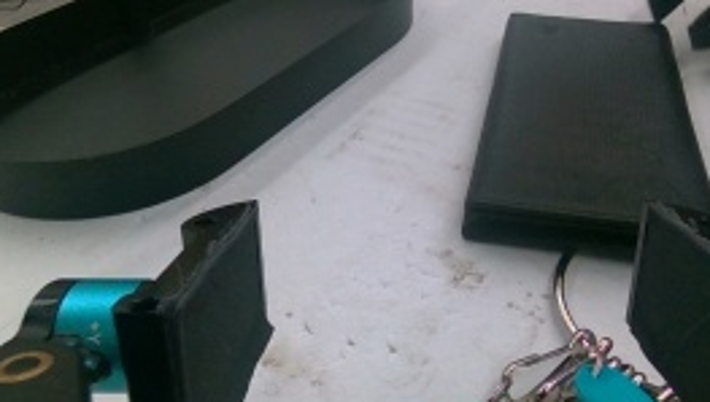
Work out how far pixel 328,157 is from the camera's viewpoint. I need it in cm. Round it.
28 cm
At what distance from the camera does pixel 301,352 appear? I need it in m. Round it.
0.20 m
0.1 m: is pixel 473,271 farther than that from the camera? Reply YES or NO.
YES
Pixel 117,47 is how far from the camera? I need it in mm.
378 mm
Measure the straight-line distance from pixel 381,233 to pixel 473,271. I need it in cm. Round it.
4 cm
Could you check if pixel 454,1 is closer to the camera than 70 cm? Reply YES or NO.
YES
